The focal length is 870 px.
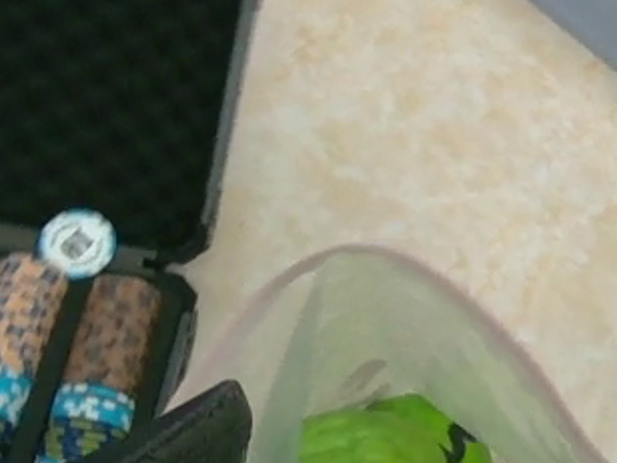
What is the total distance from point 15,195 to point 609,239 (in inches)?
16.75

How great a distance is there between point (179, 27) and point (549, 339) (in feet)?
1.062

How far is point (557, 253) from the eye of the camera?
65.9cm

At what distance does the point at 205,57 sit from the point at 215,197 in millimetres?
85

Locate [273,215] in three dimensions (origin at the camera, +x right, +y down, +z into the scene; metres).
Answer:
(-0.022, -0.011, 0.647)

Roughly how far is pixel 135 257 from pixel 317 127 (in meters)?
0.210

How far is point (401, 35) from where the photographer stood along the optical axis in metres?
0.781

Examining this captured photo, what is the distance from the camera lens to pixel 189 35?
22.08 inches

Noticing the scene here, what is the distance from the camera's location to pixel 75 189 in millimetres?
563

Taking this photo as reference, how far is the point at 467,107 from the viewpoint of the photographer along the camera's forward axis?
0.740m

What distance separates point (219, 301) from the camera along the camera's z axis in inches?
23.63

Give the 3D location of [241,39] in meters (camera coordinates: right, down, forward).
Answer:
(-0.036, -0.114, 0.547)

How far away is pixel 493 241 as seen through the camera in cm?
65.9

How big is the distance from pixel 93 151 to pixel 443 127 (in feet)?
0.943

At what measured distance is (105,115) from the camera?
564mm

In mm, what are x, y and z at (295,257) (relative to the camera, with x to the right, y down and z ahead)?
(-6, 19, 629)

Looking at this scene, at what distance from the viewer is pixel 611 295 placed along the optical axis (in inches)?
25.26
